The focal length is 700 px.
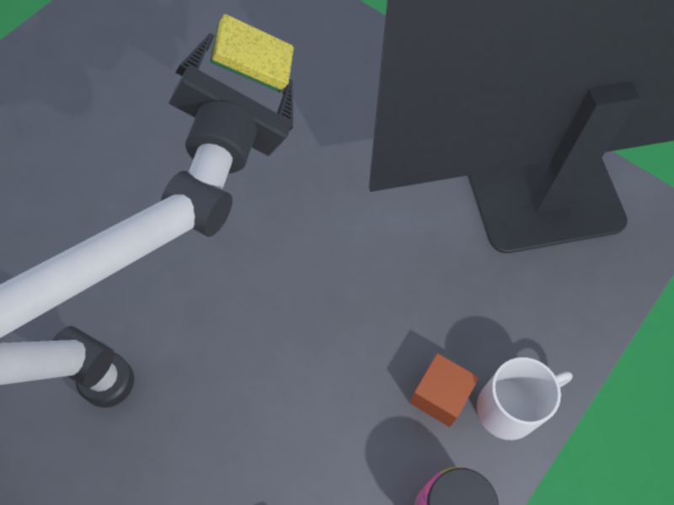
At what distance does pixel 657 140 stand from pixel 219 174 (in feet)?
2.073

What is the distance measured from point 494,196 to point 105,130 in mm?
638

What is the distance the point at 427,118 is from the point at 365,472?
1.523ft

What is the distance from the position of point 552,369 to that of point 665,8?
490mm

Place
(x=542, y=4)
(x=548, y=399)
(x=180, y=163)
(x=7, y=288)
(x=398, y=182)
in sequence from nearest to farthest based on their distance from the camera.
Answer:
(x=7, y=288) → (x=542, y=4) → (x=548, y=399) → (x=398, y=182) → (x=180, y=163)

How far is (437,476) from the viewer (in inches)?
32.10

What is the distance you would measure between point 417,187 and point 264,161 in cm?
24.9

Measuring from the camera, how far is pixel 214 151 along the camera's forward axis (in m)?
0.794

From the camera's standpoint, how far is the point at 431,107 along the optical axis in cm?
81.3

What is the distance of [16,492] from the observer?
0.903 meters

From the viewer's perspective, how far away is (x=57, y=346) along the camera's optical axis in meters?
0.783

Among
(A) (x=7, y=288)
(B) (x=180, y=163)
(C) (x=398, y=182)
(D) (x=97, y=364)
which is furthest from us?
(B) (x=180, y=163)

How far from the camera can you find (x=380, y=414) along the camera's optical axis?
0.951m

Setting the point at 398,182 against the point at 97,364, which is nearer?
the point at 97,364

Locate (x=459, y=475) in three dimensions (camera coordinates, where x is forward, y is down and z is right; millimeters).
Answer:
(799, 257, 141)

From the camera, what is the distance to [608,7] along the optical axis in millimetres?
716

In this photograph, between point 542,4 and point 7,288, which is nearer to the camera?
point 7,288

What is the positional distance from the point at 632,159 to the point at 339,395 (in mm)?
1579

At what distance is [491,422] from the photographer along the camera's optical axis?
91.0 cm

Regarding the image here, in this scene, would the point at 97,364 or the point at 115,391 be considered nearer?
the point at 97,364

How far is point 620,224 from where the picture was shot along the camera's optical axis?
3.504 feet

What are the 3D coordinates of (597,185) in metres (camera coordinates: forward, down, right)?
(1.097, -0.105, 0.411)

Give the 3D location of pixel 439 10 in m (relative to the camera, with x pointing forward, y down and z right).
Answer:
(0.672, -0.233, 0.099)
